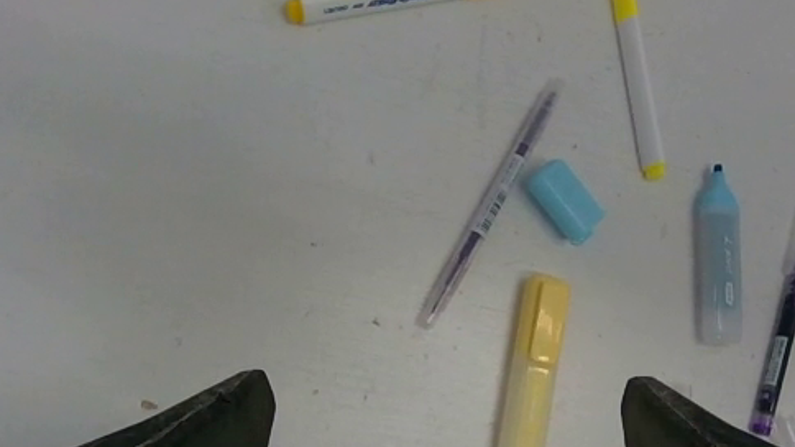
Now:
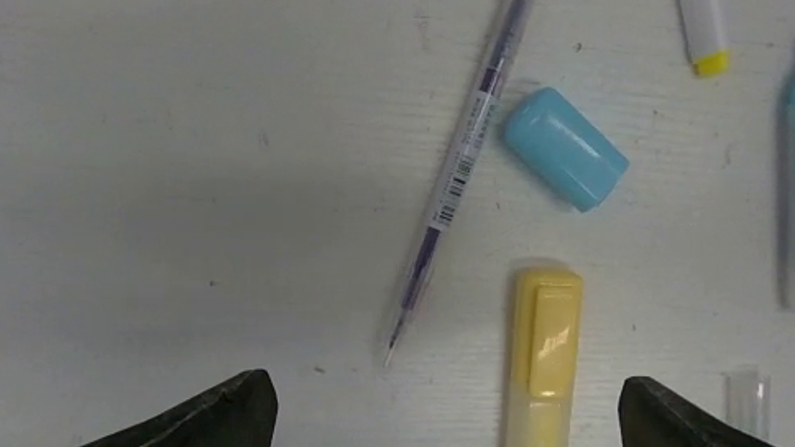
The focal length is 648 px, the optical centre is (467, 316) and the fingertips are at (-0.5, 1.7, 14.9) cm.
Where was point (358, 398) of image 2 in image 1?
[400, 350]
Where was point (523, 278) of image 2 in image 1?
[530, 279]
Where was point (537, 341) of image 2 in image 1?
[539, 320]
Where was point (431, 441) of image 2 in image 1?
[448, 394]
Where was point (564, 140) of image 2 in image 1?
[568, 189]
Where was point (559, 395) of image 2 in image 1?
[551, 362]
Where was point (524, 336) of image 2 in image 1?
[528, 318]
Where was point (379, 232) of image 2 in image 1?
[437, 231]
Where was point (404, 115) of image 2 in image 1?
[463, 163]
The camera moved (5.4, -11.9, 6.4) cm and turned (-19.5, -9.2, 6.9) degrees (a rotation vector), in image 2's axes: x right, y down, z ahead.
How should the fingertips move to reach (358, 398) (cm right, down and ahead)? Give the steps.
In image 1: (400, 350)
Lens distortion: small
Without the rotation = (400, 350) rotated by (19.5, 9.2, -6.9) degrees = (495, 126)
Shift in y = 126 − 398 = -272 px
Pixels from centre = 126 − 316 = -190 px
Depth = (focal length × move down − pixels from centre × move ahead) / shift = (648 × (-11.9) − (-190) × 6.4) / (-272) = (-7711.2 − (-1216)) / (-272) = -6495.2 / (-272) = 23.9 cm
Right of the camera = (x − centre x) × depth / focal length = (358 − 467) × 23.9 / 648 = -4.0 cm
Down from the camera = (y − centre y) × depth / focal length = (398 − 316) × 23.9 / 648 = 3.0 cm
From the fingertips = (right, down, depth) − fingertips = (-4.0, 3.0, 23.9) − (-0.5, 1.7, 14.9) = (-3.5, 1.3, 9.0) cm
Would closing now pinch that exact spot? no
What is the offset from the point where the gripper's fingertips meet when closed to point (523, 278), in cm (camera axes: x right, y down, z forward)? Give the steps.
In image 1: (530, 279)
Lens distortion: small
Without the rotation = (530, 279) rotated by (19.5, 9.2, -6.9) degrees = (629, 24)
Shift in y = 24 − 278 = -254 px
Pixels from centre = 24 − 316 = -292 px
Depth = (focal length × move down − pixels from centre × move ahead) / shift = (648 × (-11.9) − (-292) × 6.4) / (-254) = (-7711.2 − (-1868.8)) / (-254) = -5842.4 / (-254) = 23.0 cm
Right of the camera = (x − centre x) × depth / focal length = (523 − 467) × 23.0 / 648 = 2.0 cm
Down from the camera = (y − centre y) × depth / focal length = (278 − 316) × 23.0 / 648 = -1.3 cm
From the fingertips = (right, down, depth) − fingertips = (2.0, -1.3, 23.0) − (-0.5, 1.7, 14.9) = (2.5, -3.0, 8.1) cm
Would closing now pinch that exact spot? no
